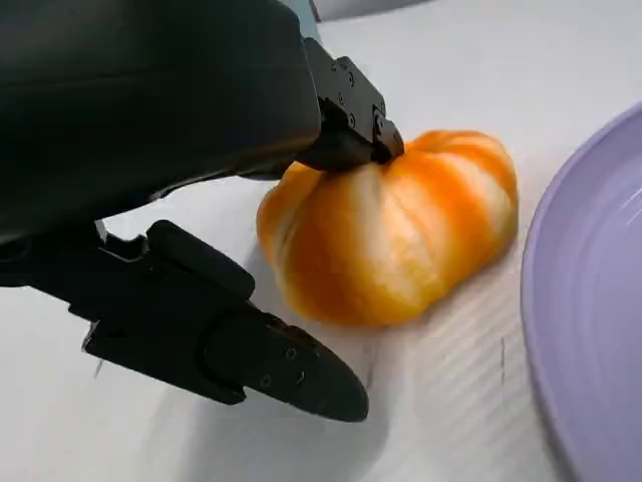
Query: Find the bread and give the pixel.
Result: (x=396, y=241)
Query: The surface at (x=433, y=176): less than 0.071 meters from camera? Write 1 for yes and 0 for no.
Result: 0
